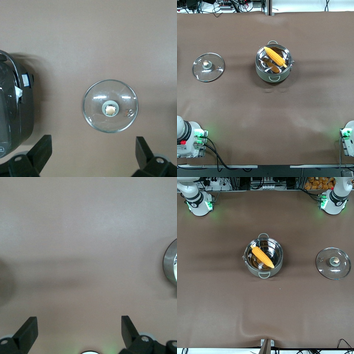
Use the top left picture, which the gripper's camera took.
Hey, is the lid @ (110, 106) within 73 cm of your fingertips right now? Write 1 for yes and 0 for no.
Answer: 1
